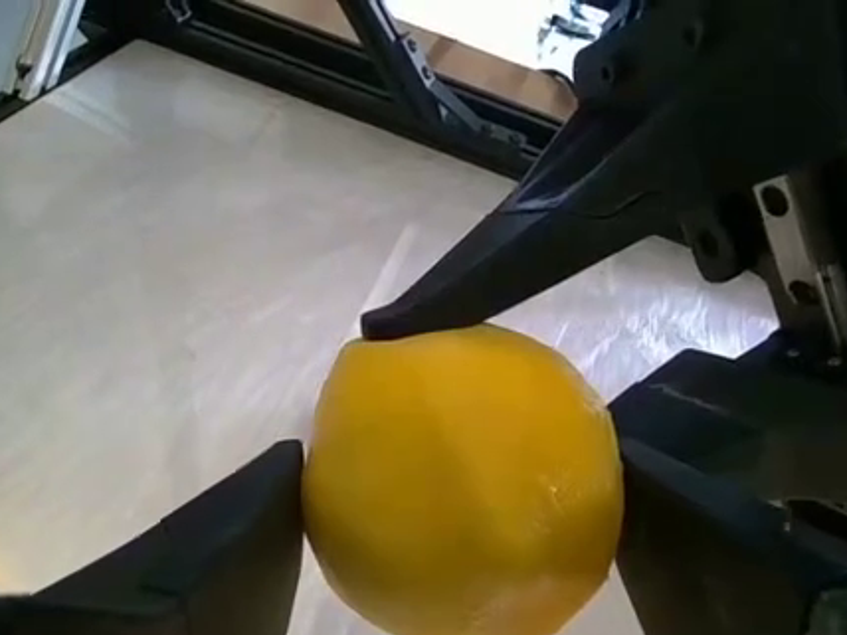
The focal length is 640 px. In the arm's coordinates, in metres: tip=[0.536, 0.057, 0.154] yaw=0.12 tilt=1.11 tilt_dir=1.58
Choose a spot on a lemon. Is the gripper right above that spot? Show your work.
Lemon: pixel (339, 505)
Spot straight below the gripper: (467, 467)
Gap right in the picture ≈ -0.022 m
Gap up in the picture ≈ -0.013 m
Picture right, in the arm's axes = (cos(yaw), sin(yaw)) = (cos(0.12), sin(0.12)) = (0.993, 0.120)
Picture up, in the arm's axes = (-sin(yaw), cos(yaw)) = (-0.120, 0.993)
Move = gap right × picture right + gap up × picture up = -0.022 × (0.993, 0.120) + (-0.013) × (-0.120, 0.993) = (-0.020, -0.016) m
Goal = tip + move = (0.536, 0.057) + (-0.020, -0.016) = (0.516, 0.041) m
Length of the move = √((-0.020)² + (-0.016)²) = 0.026 m
Lined up (within 0.02 m)? 0.026 ≥ 0.02, so no
